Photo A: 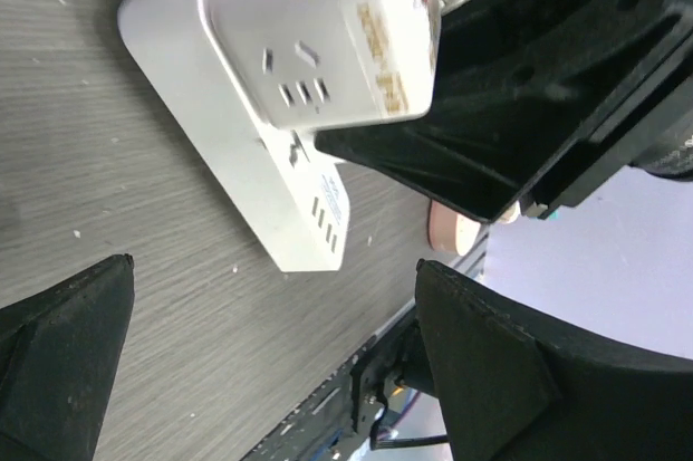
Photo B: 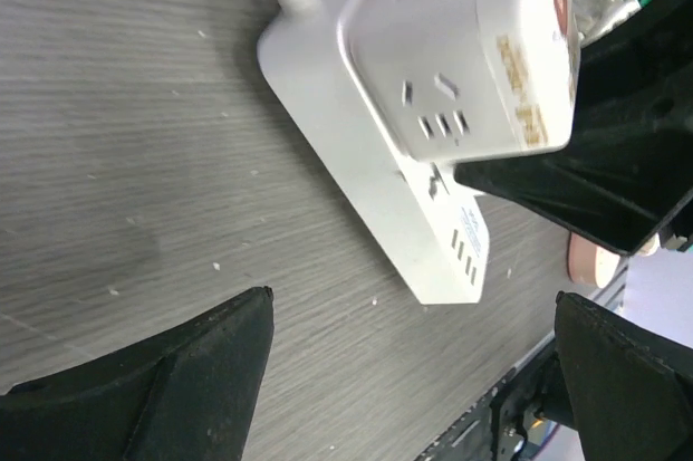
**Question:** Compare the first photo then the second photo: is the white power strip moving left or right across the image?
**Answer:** right

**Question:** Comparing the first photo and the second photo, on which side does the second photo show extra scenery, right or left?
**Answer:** left

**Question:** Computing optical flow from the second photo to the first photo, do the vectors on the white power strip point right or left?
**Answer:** left

